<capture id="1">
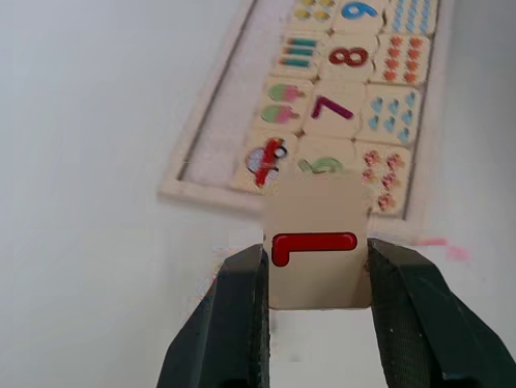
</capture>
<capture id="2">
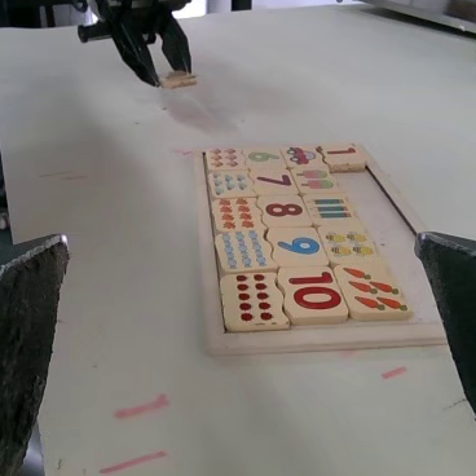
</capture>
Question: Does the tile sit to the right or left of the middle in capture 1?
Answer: right

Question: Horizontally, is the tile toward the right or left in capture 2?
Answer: right

